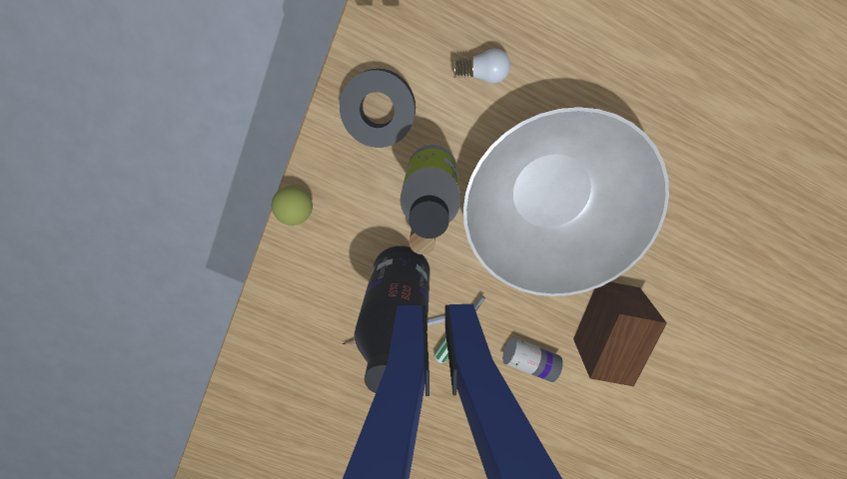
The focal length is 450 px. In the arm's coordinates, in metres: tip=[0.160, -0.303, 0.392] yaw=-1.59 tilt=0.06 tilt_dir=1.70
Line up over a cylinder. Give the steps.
Cylinder: pixel (421, 243)
Going straight down, the gripper lands at: (439, 132)
Error right in the image: about -0.018 m
Error up in the image: about -0.099 m
Image right, in the arm's axes = (cos(yaw), sin(yaw)) = (cos(-1.59), sin(-1.59)) = (-0.019, -1.000)
Image up, in the arm's axes = (-sin(yaw), cos(yaw)) = (1.000, -0.019)
Move = error right * image right + error up * image up = -0.018 * (-0.019, -1.000) + (-0.099) * (1.000, -0.019) = (-0.099, 0.020) m
New position = tip + move = (0.160, -0.303) + (-0.099, 0.020) = (0.061, -0.283) m
Distance to move = sqrt((-0.099)^2 + 0.020^2) = 0.101 m
Already lined up (within 0.02 m)? 0.101 >= 0.02, so no
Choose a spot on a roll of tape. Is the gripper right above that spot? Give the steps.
Roll of tape: pixel (360, 120)
Going straight down, the gripper lands at: (439, 132)
Error right in the image: about -0.073 m
Error up in the image: about 0.016 m
Image right, in the arm's axes = (cos(yaw), sin(yaw)) = (cos(-1.59), sin(-1.59)) = (-0.019, -1.000)
Image up, in the arm's axes = (-sin(yaw), cos(yaw)) = (1.000, -0.019)
Move = error right * image right + error up * image up = -0.073 * (-0.019, -1.000) + 0.016 * (1.000, -0.019) = (0.017, 0.073) m
New position = tip + move = (0.160, -0.303) + (0.017, 0.073) = (0.177, -0.230) m
Distance to move = sqrt(0.017^2 + 0.073^2) = 0.075 m
Lined up (within 0.02 m)? 0.075 >= 0.02, so no
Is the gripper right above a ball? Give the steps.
Ball: pixel (292, 205)
Going straight down, the gripper lands at: (439, 132)
Error right in the image: about -0.142 m
Error up in the image: about -0.061 m
Image right, in the arm's axes = (cos(yaw), sin(yaw)) = (cos(-1.59), sin(-1.59)) = (-0.019, -1.000)
Image up, in the arm's axes = (-sin(yaw), cos(yaw)) = (1.000, -0.019)
Move = error right * image right + error up * image up = -0.142 * (-0.019, -1.000) + (-0.061) * (1.000, -0.019) = (-0.058, 0.143) m
New position = tip + move = (0.160, -0.303) + (-0.058, 0.143) = (0.102, -0.160) m
Distance to move = sqrt((-0.058)^2 + 0.143^2) = 0.154 m
Lined up (within 0.02 m)? 0.154 >= 0.02, so no
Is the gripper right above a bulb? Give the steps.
Bulb: pixel (484, 66)
Going straight down, the gripper lands at: (439, 132)
Error right in the image: about 0.039 m
Error up in the image: about 0.062 m
Image right, in the arm's axes = (cos(yaw), sin(yaw)) = (cos(-1.59), sin(-1.59)) = (-0.019, -1.000)
Image up, in the arm's axes = (-sin(yaw), cos(yaw)) = (1.000, -0.019)
Move = error right * image right + error up * image up = 0.039 * (-0.019, -1.000) + 0.062 * (1.000, -0.019) = (0.061, -0.040) m
New position = tip + move = (0.160, -0.303) + (0.061, -0.040) = (0.221, -0.343) m
Distance to move = sqrt(0.061^2 + (-0.040)^2) = 0.073 m
Lined up (within 0.02 m)? 0.073 >= 0.02, so no
